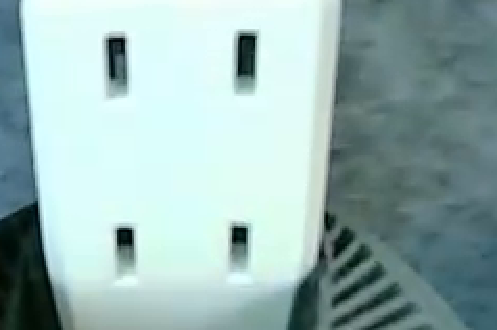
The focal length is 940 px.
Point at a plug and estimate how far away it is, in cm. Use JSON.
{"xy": [178, 28], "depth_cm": 10.1}
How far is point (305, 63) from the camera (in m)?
0.102
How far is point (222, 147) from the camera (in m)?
0.108
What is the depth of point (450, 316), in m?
0.102
